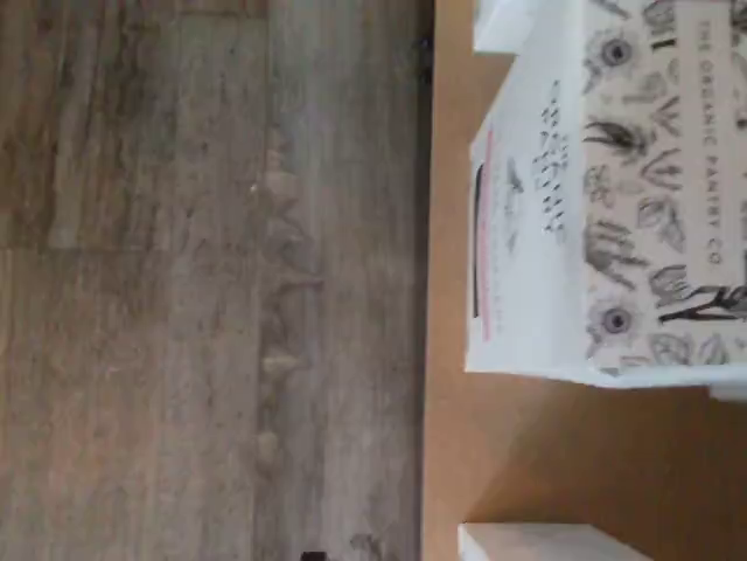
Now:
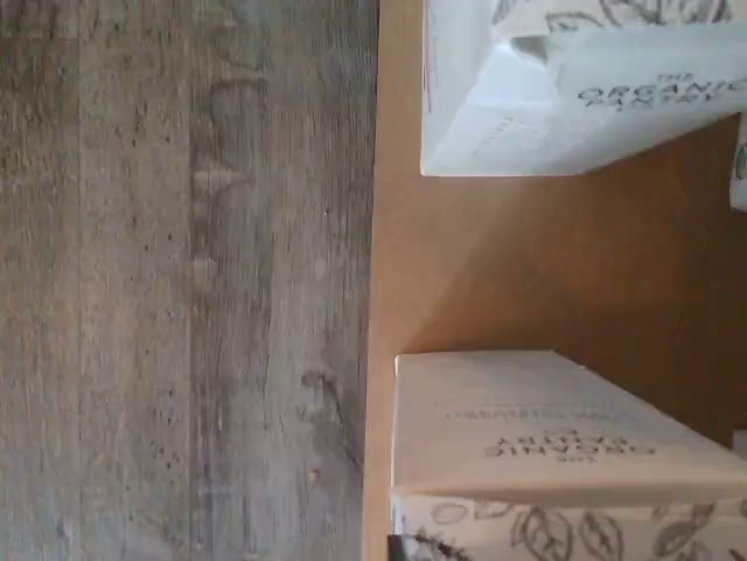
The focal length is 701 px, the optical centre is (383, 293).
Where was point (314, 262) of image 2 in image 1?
[362, 434]
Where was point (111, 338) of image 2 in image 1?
[184, 506]
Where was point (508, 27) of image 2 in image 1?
[596, 360]
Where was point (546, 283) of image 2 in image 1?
[570, 461]
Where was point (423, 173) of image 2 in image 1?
[465, 370]
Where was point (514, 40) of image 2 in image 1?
[599, 368]
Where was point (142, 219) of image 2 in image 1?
[217, 399]
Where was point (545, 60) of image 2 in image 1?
[615, 377]
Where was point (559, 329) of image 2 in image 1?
[582, 500]
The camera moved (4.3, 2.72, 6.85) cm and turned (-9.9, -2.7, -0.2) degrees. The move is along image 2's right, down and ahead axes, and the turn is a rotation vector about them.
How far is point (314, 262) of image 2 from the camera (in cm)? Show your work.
Match in image 1: (362, 434)
Lens distortion: small
Corrected for the turn = (362, 434) rotated by (9.9, 2.7, 0.2) degrees = (395, 311)
Parallax in x = 395 - 314 = 81 px
Pixels from centre = 395 - 383 = 12 px
Depth = (focal length * move right - pixels from centre * move ahead) / parallax = (701 * 4.3 - 12 * 6.85) / 81 = (3014.3 - 82.2) / 81 = 2932.1 / 81 = 36.2 cm
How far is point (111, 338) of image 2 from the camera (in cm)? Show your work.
Match in image 1: (184, 506)
Lens distortion: small
Corrected for the turn = (184, 506) rotated by (9.9, 2.7, 0.2) degrees = (225, 377)
Parallax in x = 225 - 111 = 114 px
Pixels from centre = 225 - 383 = -158 px
Depth = (focal length * move right - pixels from centre * move ahead) / parallax = (701 * 4.3 - (-158) * 6.85) / 114 = (3014.3 - (-1082.3)) / 114 = 4096.6 / 114 = 35.9 cm
